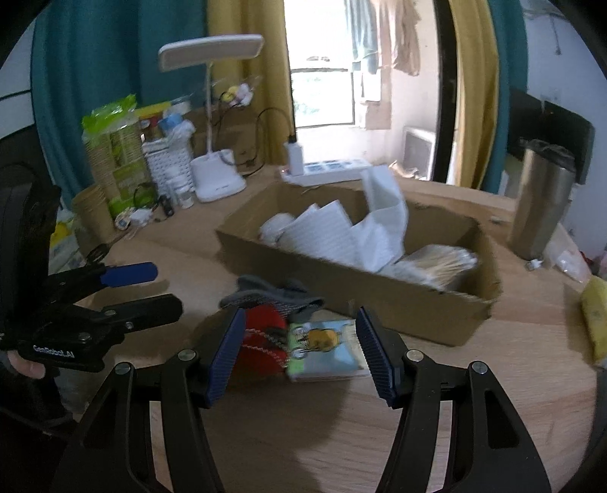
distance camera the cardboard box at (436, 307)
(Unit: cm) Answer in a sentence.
The depth is 14.0 cm.
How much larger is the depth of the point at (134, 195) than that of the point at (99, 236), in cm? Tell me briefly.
by 6.4 cm
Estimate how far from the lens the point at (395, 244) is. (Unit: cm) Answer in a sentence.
Its depth is about 23.1 cm.
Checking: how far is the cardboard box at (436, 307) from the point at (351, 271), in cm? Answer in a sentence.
That's roughly 6.8 cm.
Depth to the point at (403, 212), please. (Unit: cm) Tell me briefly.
Roughly 21.1 cm.
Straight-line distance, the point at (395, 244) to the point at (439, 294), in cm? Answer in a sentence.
That's roughly 10.6 cm.
